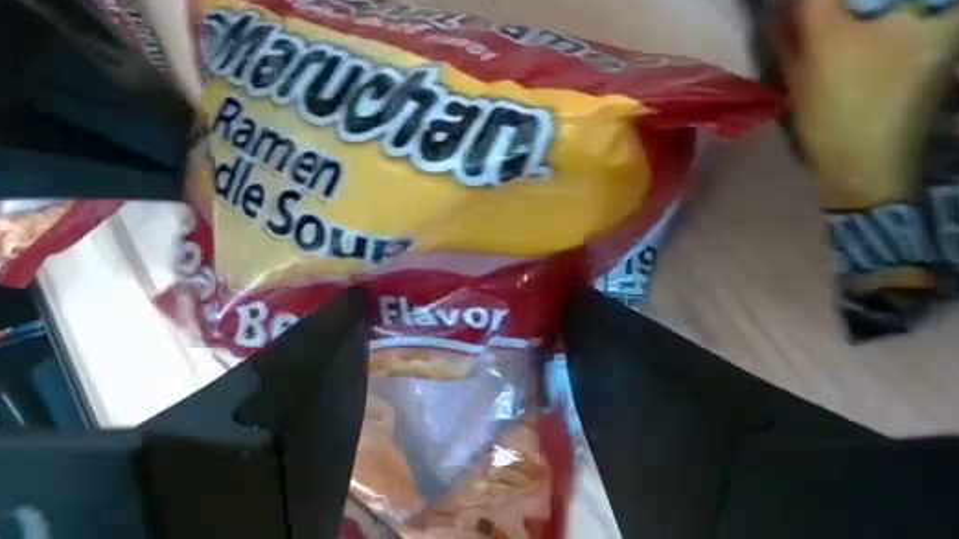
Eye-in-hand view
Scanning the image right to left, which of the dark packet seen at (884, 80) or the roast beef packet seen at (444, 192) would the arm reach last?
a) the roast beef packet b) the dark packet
a)
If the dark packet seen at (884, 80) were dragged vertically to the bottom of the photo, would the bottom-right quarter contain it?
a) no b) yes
b)
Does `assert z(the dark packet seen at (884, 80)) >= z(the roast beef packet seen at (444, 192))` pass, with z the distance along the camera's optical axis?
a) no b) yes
a)
